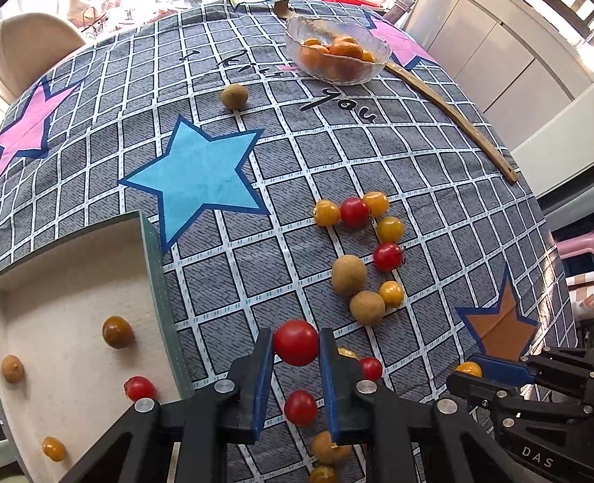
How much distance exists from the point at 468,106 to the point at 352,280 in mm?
349

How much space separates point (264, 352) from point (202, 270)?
3.99 inches

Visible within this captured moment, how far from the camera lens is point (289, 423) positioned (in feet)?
0.492

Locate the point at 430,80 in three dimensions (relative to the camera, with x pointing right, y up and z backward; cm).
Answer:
(20.0, 25.2, -31.0)

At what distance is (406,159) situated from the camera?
24.0 cm

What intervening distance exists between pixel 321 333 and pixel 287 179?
0.137 meters

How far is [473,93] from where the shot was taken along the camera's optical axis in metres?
1.101

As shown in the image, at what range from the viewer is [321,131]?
23.2 centimetres

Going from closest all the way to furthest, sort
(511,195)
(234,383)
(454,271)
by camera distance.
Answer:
(234,383), (454,271), (511,195)

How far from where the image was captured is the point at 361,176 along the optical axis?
22.0 centimetres

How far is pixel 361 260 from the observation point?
179mm

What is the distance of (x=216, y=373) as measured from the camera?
15.4 centimetres

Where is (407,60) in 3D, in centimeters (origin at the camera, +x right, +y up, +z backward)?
(17.2, 29.0, -31.8)

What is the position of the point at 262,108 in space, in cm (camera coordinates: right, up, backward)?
(-3.3, 13.1, -23.3)

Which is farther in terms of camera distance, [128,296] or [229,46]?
[229,46]

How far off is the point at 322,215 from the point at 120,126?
0.215 meters

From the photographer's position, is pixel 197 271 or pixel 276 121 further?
pixel 276 121

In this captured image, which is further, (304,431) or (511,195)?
(511,195)

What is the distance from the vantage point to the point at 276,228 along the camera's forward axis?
0.194 m

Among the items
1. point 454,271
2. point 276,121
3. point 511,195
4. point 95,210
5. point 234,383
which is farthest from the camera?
point 511,195

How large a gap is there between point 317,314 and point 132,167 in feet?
0.655

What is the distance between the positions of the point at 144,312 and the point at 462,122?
0.406 metres

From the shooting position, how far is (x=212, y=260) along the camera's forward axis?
18.0cm
